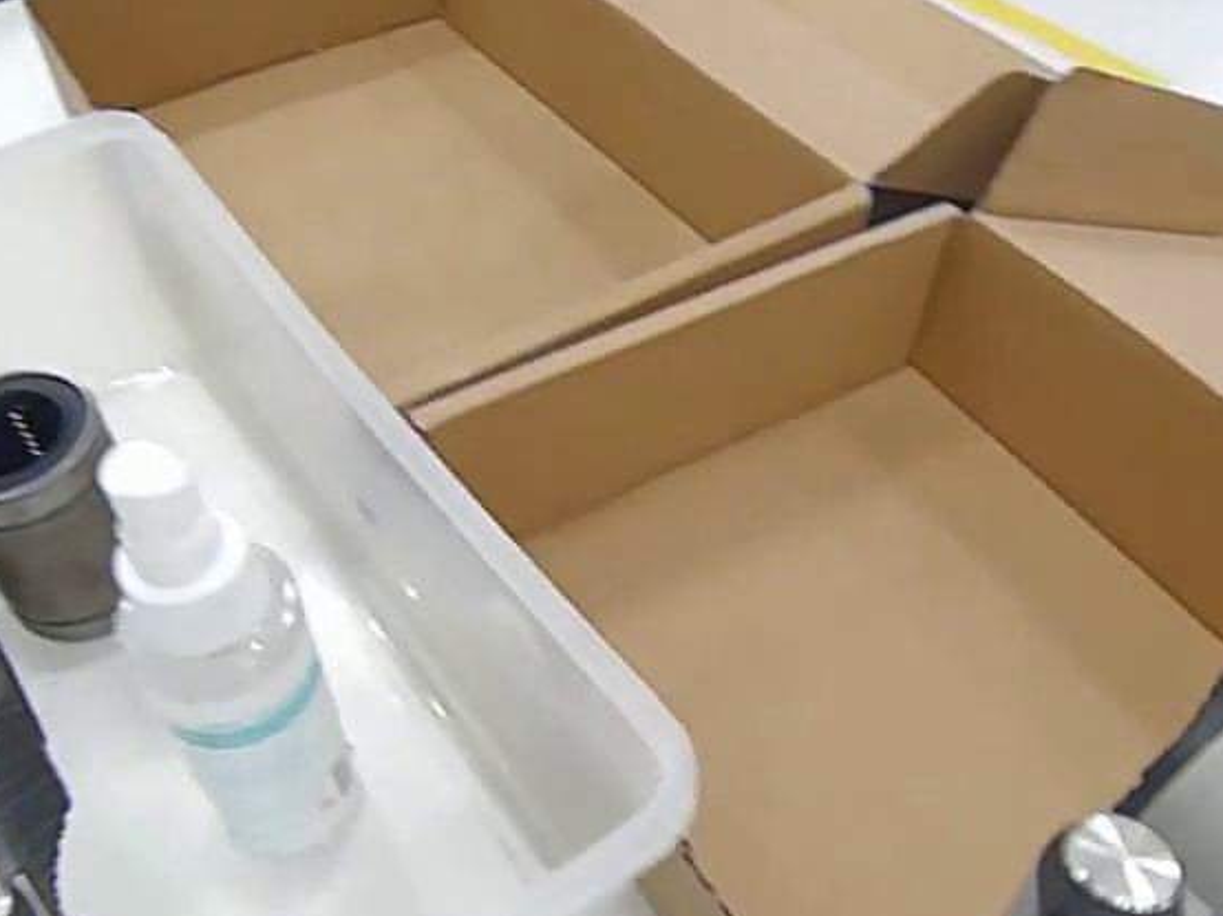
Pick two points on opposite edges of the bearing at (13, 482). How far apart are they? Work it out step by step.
Real size ≈ 7.5 cm
Endpoints: (7, 374), (21, 623)
Size in pixels = √((21 - 7)² + (623 - 374)²) = 249 px
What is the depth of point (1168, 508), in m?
0.34
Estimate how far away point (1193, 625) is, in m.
0.34
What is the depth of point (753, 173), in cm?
41.7
